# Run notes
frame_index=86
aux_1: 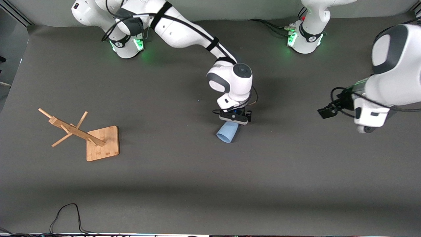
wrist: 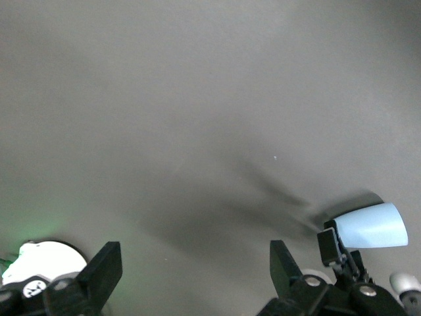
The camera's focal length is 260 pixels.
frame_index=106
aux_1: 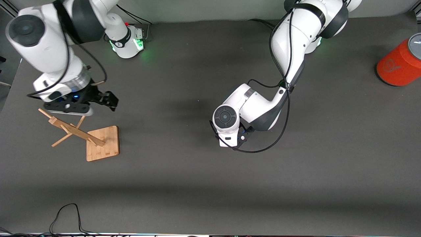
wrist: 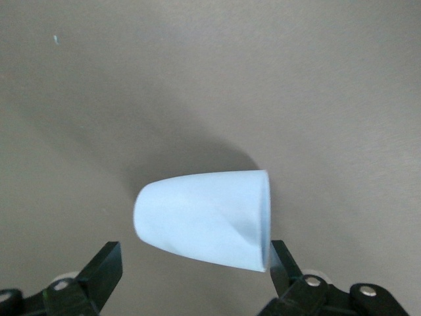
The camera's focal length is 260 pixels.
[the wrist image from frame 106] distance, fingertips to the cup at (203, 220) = 0.025 m.
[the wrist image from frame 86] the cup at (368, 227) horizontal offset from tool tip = Right: 0.290 m.
